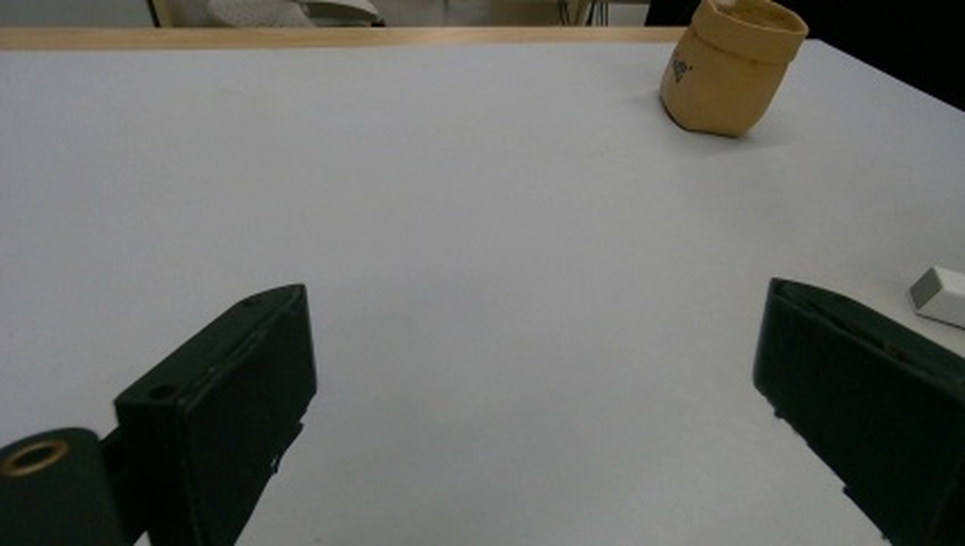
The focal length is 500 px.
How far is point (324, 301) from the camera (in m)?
0.199
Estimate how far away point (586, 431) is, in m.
0.174
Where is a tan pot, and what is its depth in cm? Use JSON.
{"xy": [736, 51], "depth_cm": 30.9}
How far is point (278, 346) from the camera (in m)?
0.077
